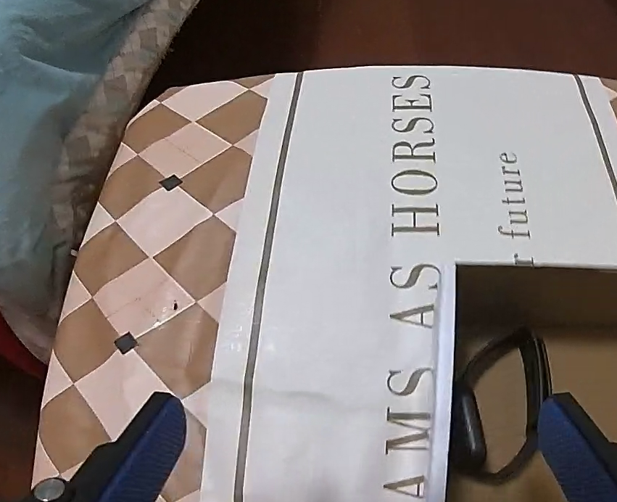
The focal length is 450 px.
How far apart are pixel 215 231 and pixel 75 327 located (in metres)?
0.12

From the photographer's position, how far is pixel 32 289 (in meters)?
0.31

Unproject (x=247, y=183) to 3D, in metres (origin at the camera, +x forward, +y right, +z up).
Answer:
(0.294, -0.041, 0.045)

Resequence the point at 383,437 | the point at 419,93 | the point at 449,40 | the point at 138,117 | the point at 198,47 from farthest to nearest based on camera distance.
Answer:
the point at 198,47
the point at 449,40
the point at 138,117
the point at 419,93
the point at 383,437

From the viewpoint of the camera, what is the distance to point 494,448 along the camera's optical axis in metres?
0.19

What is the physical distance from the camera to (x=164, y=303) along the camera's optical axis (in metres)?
0.26

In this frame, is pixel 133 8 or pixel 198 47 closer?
pixel 133 8

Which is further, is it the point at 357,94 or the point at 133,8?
the point at 133,8

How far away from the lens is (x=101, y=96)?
0.41m

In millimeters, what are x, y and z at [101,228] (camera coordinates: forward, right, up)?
(303, -153, 17)

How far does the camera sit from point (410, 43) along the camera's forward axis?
3.314ft

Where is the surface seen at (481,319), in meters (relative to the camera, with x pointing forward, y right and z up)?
(0.205, 0.084, -0.034)

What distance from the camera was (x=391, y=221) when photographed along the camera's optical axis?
259mm

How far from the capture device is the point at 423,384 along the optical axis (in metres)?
0.21

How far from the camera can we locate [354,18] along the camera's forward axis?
1.10 m

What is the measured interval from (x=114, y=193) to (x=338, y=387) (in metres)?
0.22

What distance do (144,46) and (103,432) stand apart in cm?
42.1

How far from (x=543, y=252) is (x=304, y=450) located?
17.1cm

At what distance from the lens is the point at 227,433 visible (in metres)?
0.22

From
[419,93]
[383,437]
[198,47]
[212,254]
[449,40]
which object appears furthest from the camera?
[198,47]

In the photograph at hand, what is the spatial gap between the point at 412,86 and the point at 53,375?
32.6 cm

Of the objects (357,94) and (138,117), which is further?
(138,117)

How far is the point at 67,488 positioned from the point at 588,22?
1425mm
